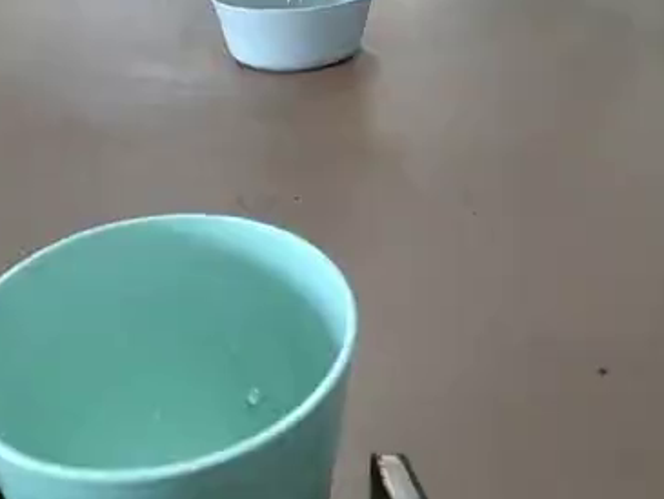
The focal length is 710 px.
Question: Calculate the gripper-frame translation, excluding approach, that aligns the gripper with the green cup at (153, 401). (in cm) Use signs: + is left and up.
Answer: (1, 1)

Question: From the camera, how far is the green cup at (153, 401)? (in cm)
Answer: 17

